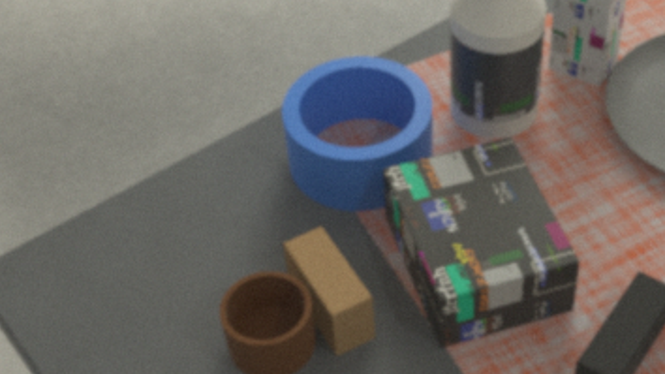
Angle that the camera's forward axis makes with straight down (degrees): 43 deg
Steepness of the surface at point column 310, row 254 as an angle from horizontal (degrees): 0 deg
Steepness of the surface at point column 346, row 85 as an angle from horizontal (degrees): 90 deg
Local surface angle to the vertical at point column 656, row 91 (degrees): 90 deg
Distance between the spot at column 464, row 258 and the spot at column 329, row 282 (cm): 8 cm
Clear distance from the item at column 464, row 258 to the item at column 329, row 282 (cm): 3 cm
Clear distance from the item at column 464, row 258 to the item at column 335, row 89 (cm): 1 cm
